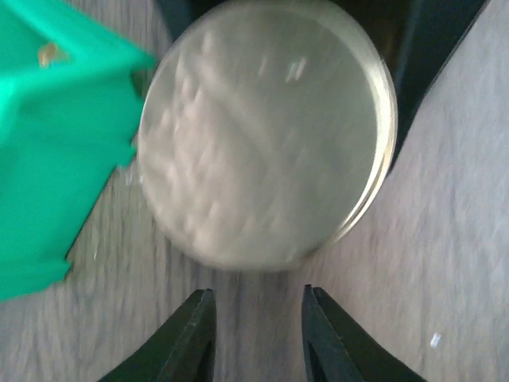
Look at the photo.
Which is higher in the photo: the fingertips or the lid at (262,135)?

The lid at (262,135).

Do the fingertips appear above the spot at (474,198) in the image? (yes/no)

No.

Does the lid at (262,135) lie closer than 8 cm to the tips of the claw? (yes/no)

Yes.

